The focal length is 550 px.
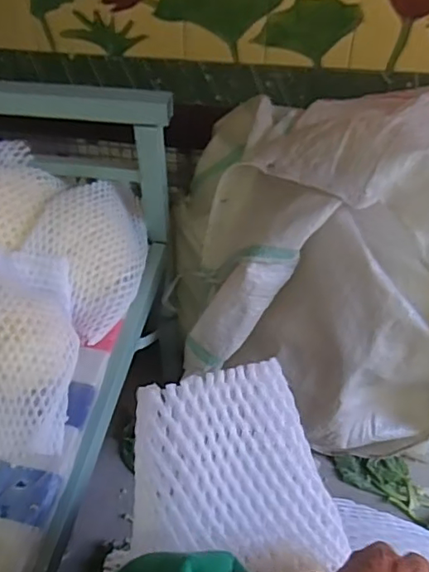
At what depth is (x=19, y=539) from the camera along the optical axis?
0.518 meters

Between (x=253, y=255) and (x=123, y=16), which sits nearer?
(x=253, y=255)

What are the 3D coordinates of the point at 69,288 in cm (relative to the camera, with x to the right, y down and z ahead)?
(-18.8, 0.7, 70.7)

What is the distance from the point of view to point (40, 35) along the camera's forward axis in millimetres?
1130

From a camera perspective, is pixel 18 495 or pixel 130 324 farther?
pixel 130 324

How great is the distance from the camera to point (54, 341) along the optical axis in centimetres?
61.5

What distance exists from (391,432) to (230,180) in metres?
0.455

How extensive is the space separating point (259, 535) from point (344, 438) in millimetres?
520

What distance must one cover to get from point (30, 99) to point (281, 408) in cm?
57.7

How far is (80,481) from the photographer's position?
1.928 feet

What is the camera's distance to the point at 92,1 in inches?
42.26

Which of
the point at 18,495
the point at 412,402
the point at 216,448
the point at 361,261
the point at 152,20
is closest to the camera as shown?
the point at 216,448

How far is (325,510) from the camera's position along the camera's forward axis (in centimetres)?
36.6

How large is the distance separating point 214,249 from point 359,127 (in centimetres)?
23.7

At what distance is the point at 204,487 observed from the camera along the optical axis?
13.34 inches

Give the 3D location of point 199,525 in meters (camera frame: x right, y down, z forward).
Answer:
(-0.010, 0.152, 0.332)

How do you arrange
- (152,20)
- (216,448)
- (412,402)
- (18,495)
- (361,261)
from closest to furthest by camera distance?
(216,448) → (18,495) → (361,261) → (412,402) → (152,20)

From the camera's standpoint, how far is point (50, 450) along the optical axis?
57.6cm

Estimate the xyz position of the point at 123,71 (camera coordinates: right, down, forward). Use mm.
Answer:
(-184, -414, 1157)

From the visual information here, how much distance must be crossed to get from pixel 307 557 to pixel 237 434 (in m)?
0.096

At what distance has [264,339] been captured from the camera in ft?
2.521

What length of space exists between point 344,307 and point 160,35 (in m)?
0.667
